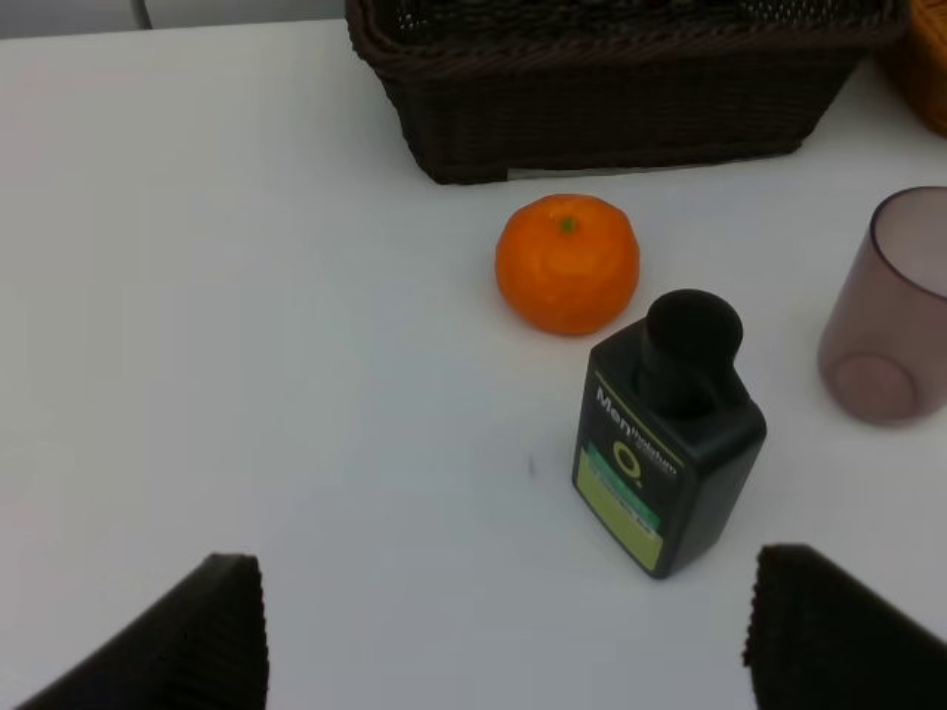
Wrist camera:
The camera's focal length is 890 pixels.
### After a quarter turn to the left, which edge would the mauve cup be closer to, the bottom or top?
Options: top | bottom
top

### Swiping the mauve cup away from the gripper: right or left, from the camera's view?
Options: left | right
right

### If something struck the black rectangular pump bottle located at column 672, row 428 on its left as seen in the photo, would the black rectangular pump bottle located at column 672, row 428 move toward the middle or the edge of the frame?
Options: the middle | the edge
the edge

